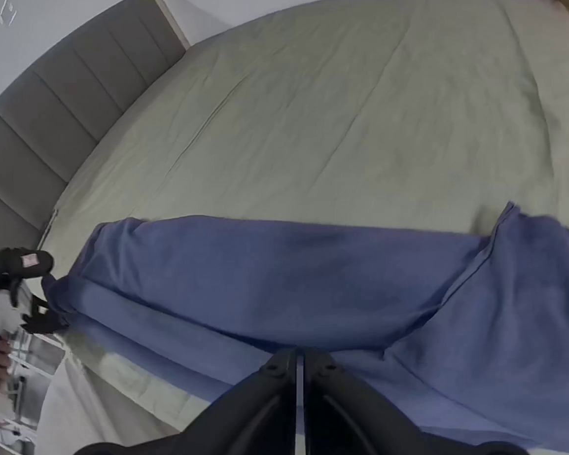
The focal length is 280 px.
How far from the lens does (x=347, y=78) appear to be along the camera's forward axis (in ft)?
1.22

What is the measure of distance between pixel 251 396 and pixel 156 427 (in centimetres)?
23.1

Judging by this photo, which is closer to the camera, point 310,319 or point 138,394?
point 310,319

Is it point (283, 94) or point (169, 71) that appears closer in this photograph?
point (283, 94)

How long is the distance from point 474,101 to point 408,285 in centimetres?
25.6

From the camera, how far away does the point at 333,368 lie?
8.4 centimetres

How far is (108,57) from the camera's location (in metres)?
0.72

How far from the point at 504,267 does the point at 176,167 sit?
1.356 ft

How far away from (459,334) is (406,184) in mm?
146

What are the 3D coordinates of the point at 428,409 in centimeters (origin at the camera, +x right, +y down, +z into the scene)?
(7.6, 9.7, 11.5)

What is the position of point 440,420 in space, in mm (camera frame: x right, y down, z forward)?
(84, 105, 112)

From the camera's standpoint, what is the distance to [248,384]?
0.08 m

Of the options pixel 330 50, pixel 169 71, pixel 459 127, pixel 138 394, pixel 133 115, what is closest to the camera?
pixel 138 394

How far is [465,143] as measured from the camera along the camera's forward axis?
9.20 inches

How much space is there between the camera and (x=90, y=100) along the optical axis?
697 millimetres

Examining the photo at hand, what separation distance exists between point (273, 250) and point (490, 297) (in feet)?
0.53

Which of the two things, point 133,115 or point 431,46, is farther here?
point 133,115

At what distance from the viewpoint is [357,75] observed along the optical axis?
0.37 meters

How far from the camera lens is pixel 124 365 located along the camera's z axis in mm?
239

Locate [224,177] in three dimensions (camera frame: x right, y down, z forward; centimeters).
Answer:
(-7.5, -6.2, 33.8)

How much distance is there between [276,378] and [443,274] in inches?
5.20

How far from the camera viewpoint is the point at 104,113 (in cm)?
75.0

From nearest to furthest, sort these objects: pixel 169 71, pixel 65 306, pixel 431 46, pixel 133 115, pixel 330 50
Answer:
1. pixel 65 306
2. pixel 431 46
3. pixel 330 50
4. pixel 133 115
5. pixel 169 71
